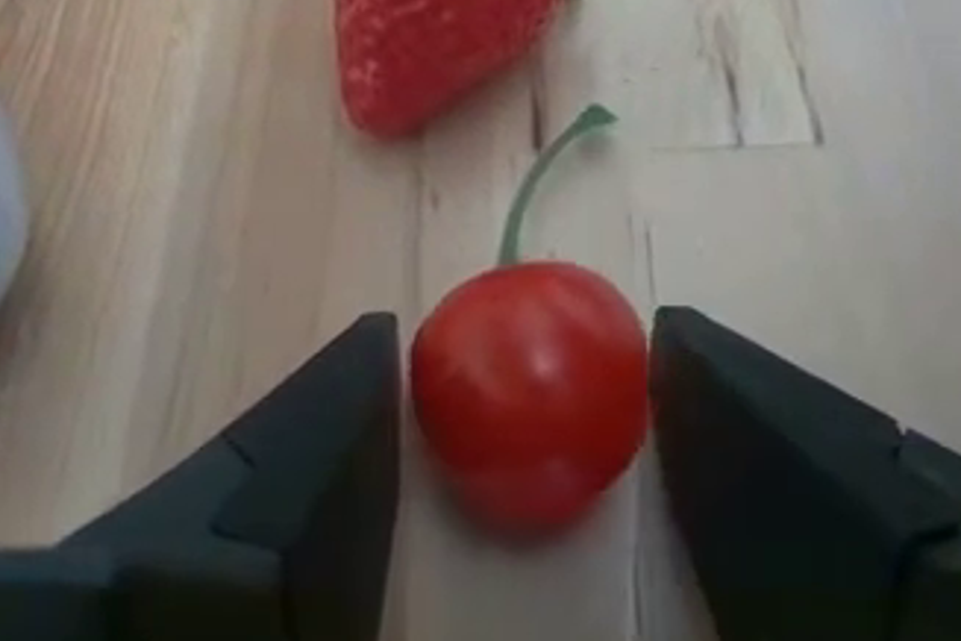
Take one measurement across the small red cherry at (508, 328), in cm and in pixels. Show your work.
True size ≈ 2.3 cm
Edge pixels: (411, 344), (632, 310)
Apparent size = √((632 - 411)² + (344 - 310)²) = 224 px
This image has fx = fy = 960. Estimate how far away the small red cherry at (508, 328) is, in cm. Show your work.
Depth = focal length × true size / apparent size = 960 × 2.3 / 224 = 9.9 cm
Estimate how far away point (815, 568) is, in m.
0.069
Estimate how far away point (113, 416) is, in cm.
11.6
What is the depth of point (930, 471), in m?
0.067
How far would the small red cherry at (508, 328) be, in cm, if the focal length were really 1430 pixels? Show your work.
Depth = focal length × true size / apparent size = 1430 × 2.3 / 224 = 14.7 cm
